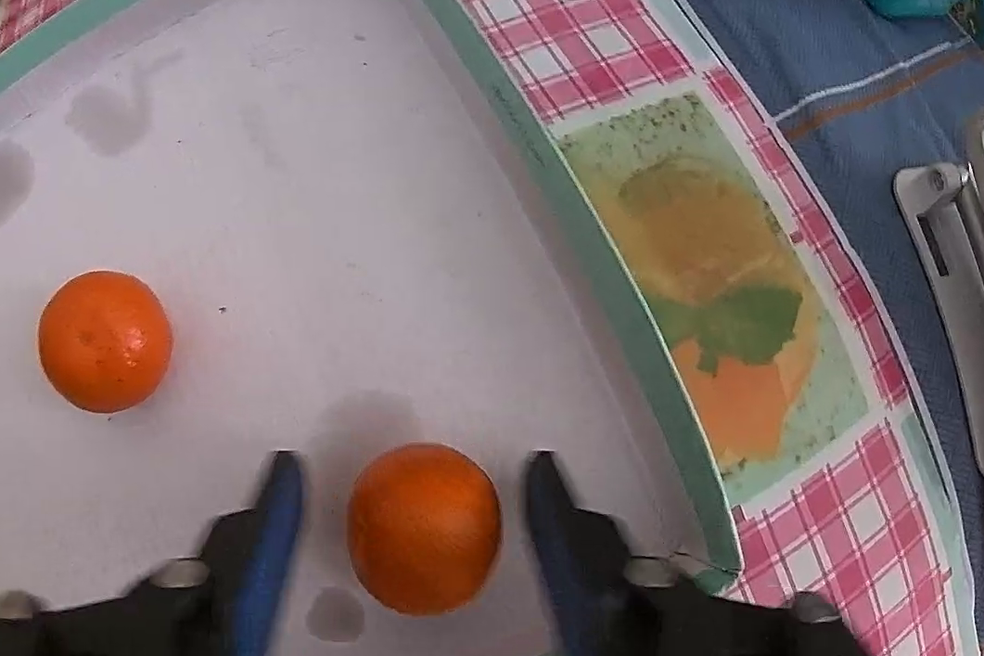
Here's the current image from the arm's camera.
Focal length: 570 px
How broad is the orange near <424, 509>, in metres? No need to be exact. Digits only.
0.03
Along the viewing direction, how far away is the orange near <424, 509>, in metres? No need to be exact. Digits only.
0.11
